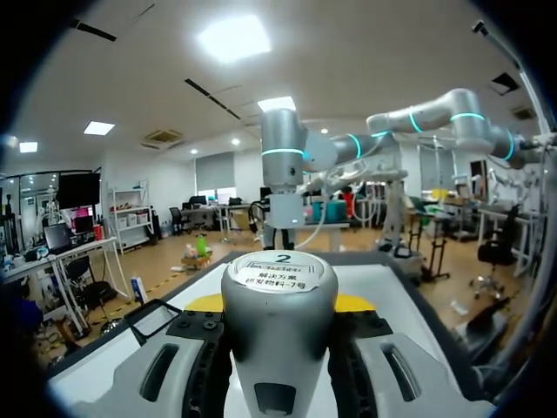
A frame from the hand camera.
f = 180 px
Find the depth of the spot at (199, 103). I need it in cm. about 241cm
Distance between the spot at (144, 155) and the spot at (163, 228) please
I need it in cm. about 217cm
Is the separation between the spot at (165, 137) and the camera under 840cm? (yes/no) yes
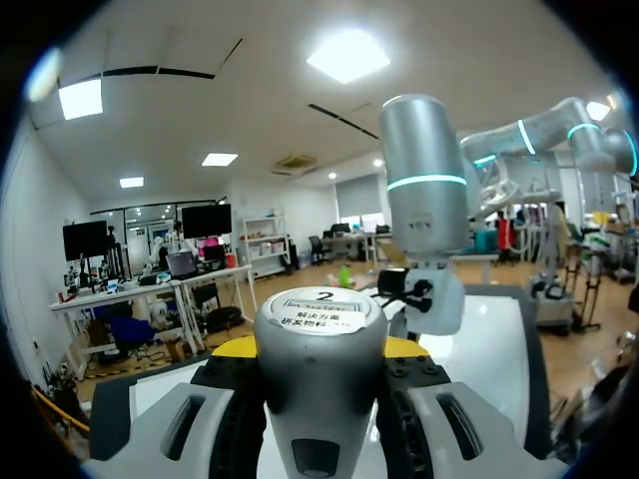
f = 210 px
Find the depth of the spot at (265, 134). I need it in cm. about 291cm
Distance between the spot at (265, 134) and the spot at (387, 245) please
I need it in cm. about 286cm
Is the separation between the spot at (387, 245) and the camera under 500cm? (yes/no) yes
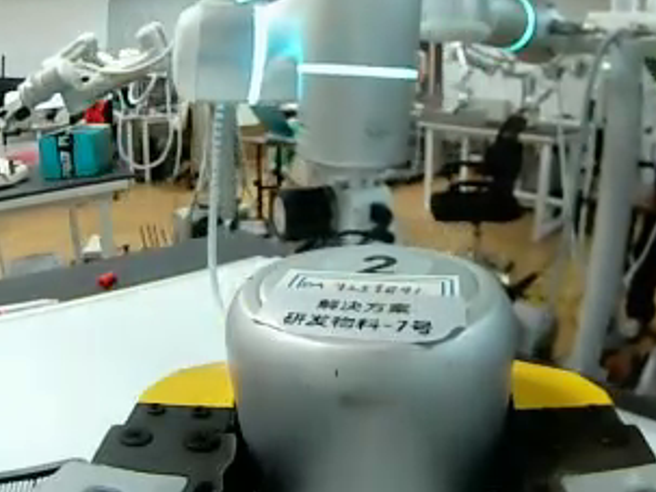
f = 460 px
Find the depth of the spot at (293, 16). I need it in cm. about 38cm
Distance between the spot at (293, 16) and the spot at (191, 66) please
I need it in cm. about 11cm
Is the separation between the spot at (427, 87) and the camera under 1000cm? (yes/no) yes
